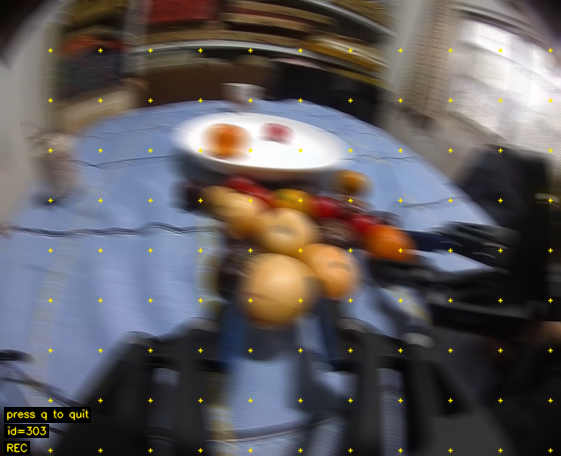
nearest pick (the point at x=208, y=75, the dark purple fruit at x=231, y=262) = The dark purple fruit at x=231, y=262
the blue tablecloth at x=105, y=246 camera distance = 153 mm
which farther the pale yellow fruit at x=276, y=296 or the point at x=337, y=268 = The point at x=337, y=268
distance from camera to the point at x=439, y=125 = 1100 mm
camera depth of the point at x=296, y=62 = 1167 mm
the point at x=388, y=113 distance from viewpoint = 1514 mm
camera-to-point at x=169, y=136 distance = 356 mm
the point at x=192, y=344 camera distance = 63 mm
